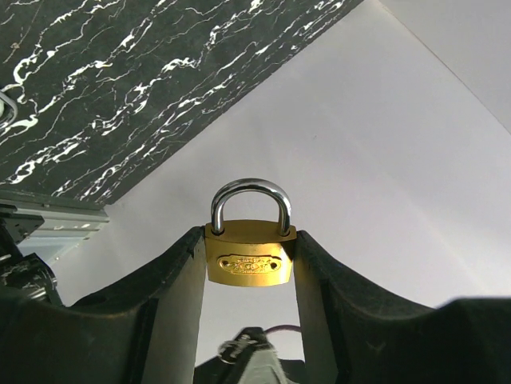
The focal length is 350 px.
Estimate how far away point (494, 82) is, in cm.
64.9
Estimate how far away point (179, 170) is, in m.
0.726
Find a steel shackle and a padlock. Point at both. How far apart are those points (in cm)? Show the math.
Steel shackle: pixel (239, 186), depth ≈ 12.8 cm
Padlock: pixel (249, 244), depth ≈ 13.8 cm
Gap across the image ≈ 2.3 cm
Depth gap = 13.8 - 12.8 = 1.0 cm
Distance = √(gap across the image² + depth gap²) = √(2.3² + 1.0²) = 2.5 cm
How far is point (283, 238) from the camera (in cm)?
14.0
